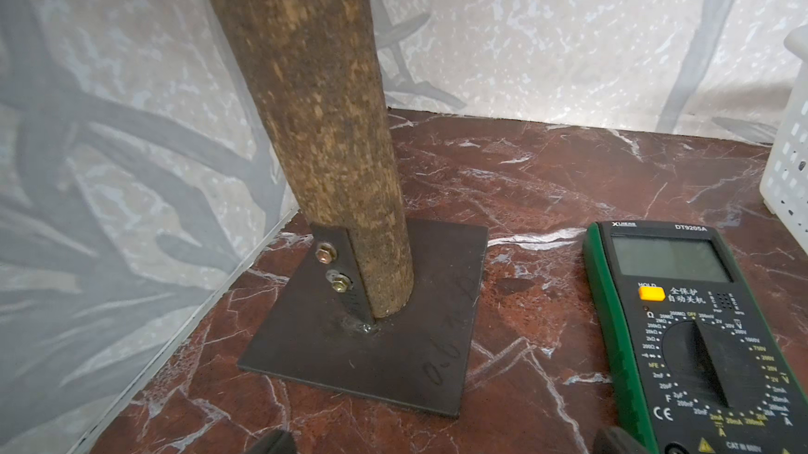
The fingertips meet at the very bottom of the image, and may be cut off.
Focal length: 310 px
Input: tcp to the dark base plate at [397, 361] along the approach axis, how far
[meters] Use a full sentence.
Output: The axial distance from the jaws to the dark base plate at [397, 361] is 0.084 meters.
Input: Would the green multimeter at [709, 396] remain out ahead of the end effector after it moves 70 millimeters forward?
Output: no
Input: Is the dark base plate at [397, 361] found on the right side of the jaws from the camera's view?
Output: no
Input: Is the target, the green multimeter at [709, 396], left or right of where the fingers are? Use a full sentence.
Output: For alignment with the green multimeter at [709, 396], the direction of travel is right.
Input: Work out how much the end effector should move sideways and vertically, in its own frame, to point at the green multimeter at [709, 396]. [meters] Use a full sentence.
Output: To center the green multimeter at [709, 396] on the tool axis, the gripper moves 0.126 meters right and 0.029 meters down.
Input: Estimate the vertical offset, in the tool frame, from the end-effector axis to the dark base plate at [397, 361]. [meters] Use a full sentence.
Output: The up/down offset of the dark base plate at [397, 361] from the tool axis, in the end effector's frame, is 0.046 meters down.
